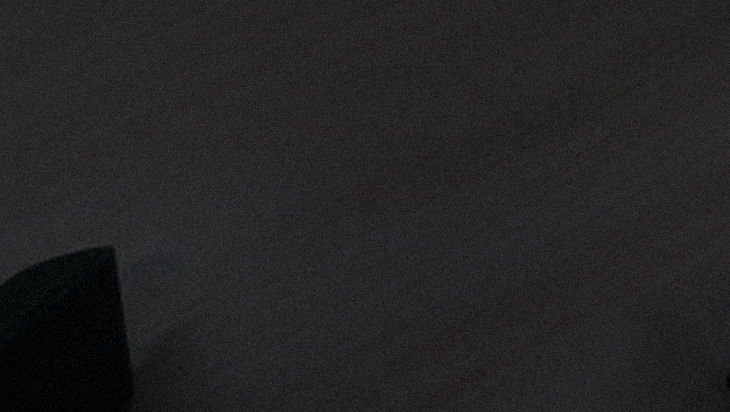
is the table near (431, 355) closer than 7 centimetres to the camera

No.

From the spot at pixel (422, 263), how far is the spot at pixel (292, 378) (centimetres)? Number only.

2.9

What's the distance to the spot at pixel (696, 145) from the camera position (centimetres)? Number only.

11.9

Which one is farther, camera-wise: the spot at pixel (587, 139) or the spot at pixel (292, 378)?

spot at pixel (587, 139)

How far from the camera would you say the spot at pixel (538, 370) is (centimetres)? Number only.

9.9

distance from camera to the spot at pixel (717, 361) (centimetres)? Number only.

9.9

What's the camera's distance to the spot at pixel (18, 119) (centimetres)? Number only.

12.4

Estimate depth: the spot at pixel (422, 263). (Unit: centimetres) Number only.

10.8

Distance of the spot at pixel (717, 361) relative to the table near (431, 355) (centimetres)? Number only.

4.6

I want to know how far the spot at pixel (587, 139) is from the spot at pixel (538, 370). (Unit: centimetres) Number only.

4.7

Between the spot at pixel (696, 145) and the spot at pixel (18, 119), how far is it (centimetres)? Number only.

13.1

